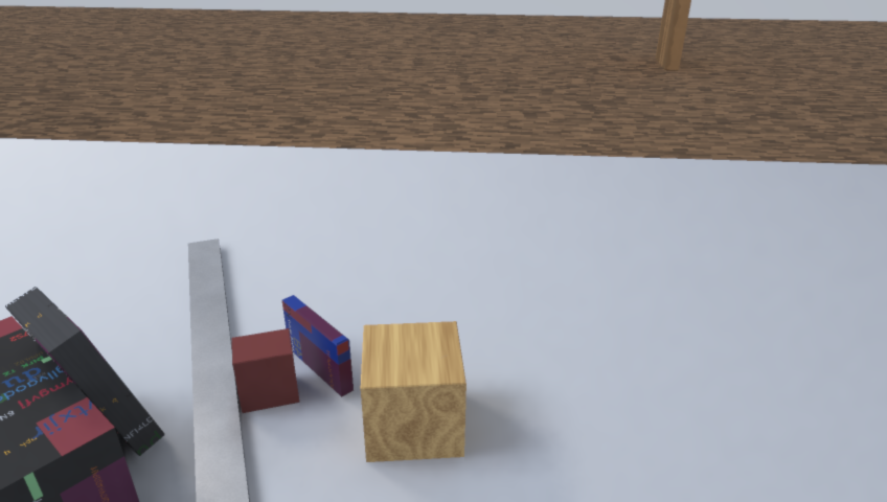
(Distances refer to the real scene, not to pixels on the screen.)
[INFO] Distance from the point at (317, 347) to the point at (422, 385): 7.9 centimetres
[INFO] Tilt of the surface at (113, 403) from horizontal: 90°
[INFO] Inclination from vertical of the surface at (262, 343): 90°
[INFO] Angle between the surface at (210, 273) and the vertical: 90°
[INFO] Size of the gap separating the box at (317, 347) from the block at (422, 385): 0.8 centimetres
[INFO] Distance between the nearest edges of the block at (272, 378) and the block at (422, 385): 3.3 centimetres
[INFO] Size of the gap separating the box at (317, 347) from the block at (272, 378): 0.8 centimetres
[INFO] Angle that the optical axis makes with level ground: 30°
